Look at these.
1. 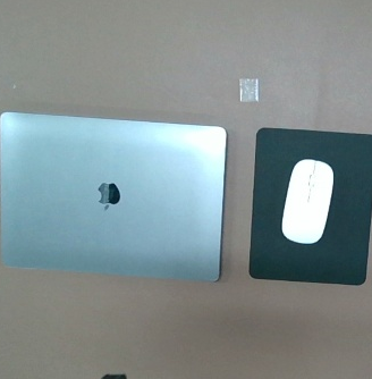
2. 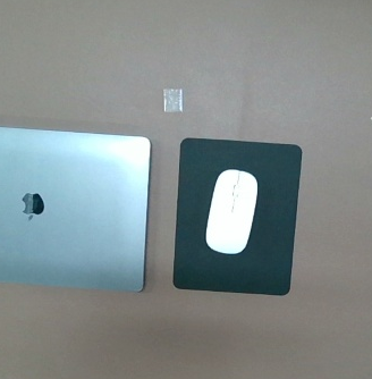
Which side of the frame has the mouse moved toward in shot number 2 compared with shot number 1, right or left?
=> left
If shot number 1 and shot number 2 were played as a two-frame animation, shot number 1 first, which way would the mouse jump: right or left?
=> left
